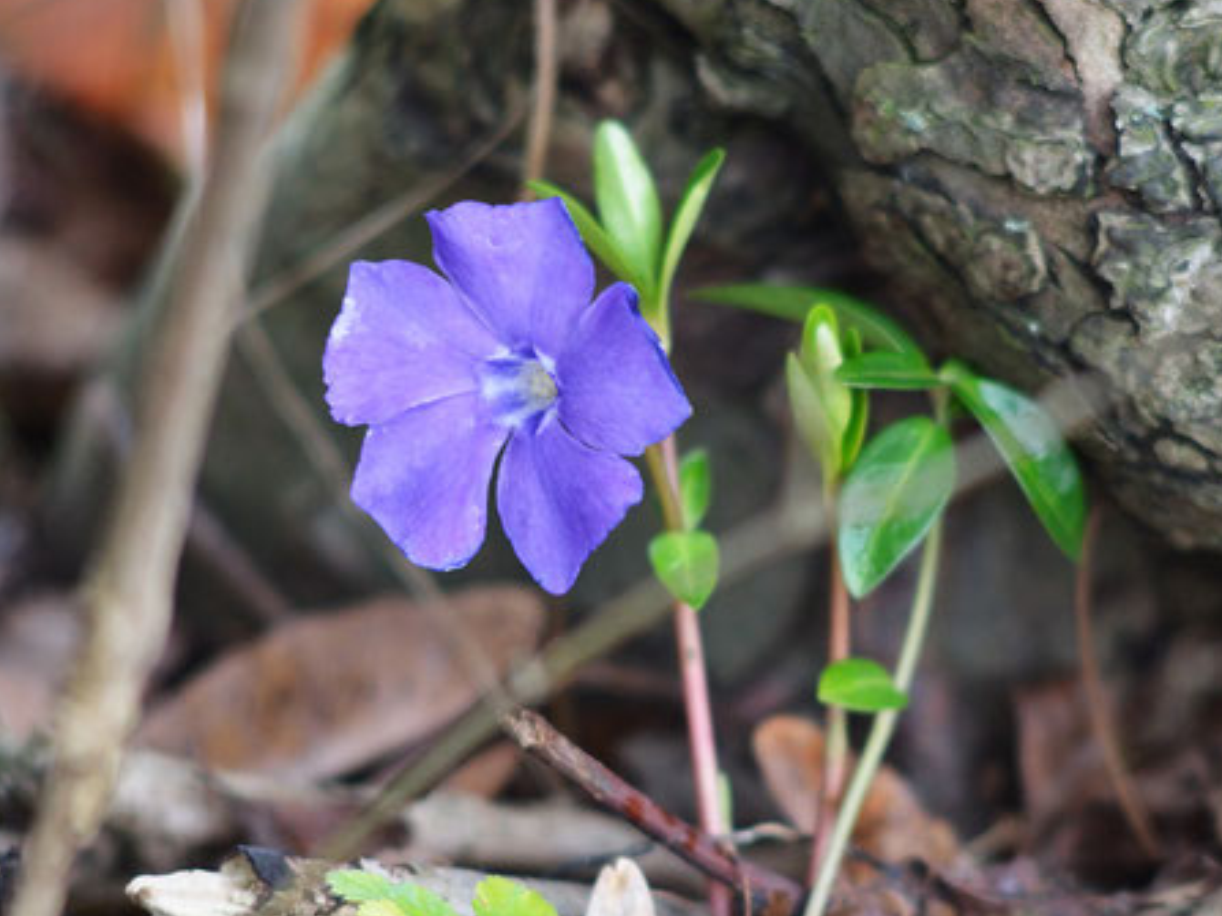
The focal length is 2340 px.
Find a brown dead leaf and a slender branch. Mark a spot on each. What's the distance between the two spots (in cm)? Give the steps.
Brown dead leaf: at (340, 684), depth ≈ 23.8 cm
Slender branch: at (1103, 701), depth ≈ 23.4 cm
Offset across the image ≈ 7.7 cm
Depth offset = 23.8 - 23.4 = 0.4 cm
Total distance = √(offset across the image² + depth offset²) = √(7.7² + 0.4²) = 7.7 cm
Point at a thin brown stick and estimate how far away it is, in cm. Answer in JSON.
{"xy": [723, 859], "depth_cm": 18.9}
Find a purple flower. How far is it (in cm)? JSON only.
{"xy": [498, 392], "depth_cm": 18.9}
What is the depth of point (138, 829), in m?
0.208
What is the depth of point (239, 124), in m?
0.135
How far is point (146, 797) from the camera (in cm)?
21.0
